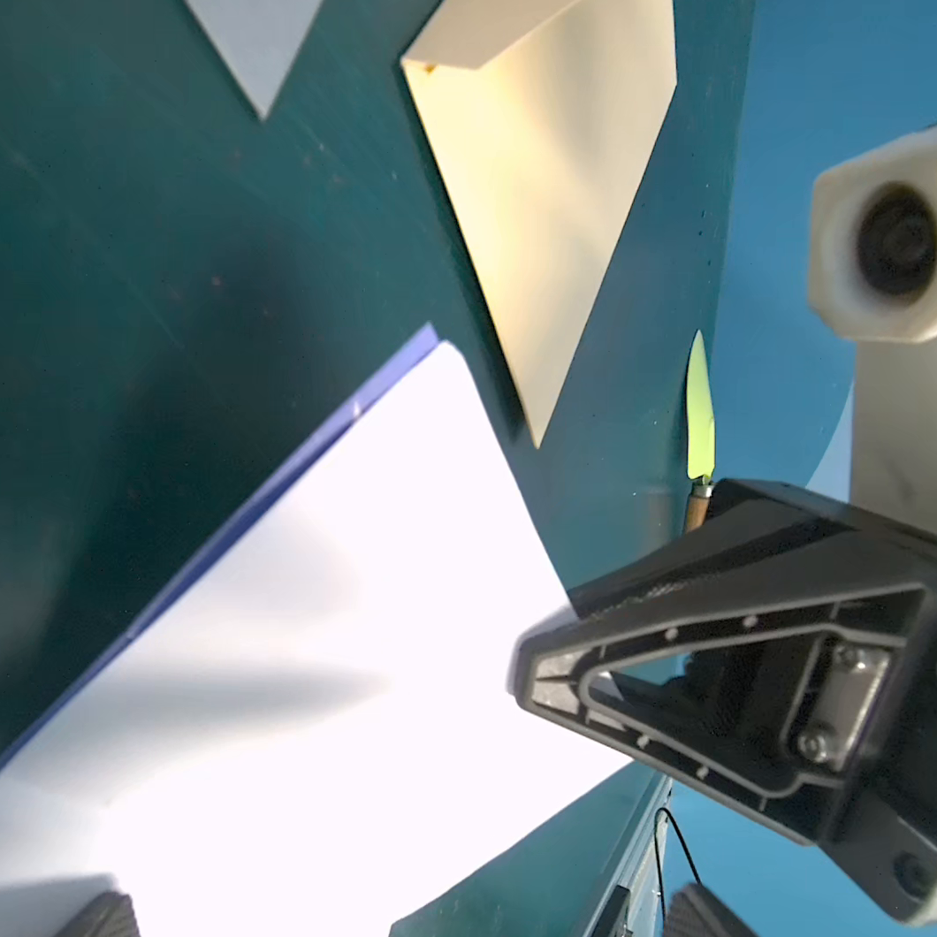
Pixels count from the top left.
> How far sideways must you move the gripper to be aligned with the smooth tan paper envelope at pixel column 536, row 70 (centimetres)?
Something like 3.8 centimetres to the right.
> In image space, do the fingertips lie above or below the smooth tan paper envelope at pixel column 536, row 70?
The fingertips appear below the smooth tan paper envelope at pixel column 536, row 70 in the camera image.
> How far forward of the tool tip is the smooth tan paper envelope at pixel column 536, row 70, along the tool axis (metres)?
0.141 metres along the approach axis.
